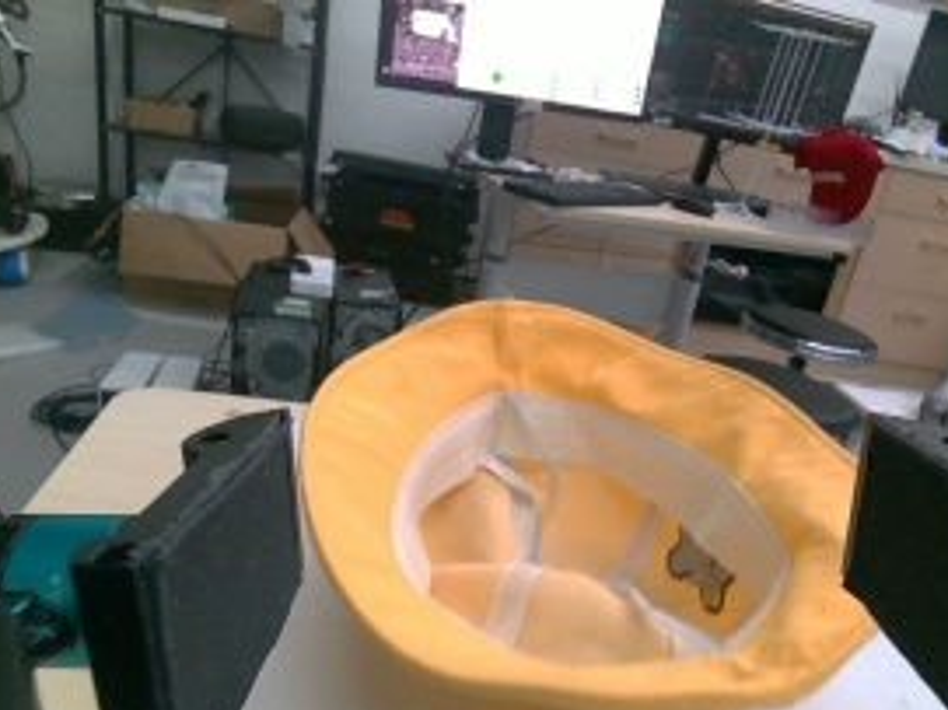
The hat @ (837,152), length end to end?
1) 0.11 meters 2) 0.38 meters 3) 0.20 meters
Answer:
3
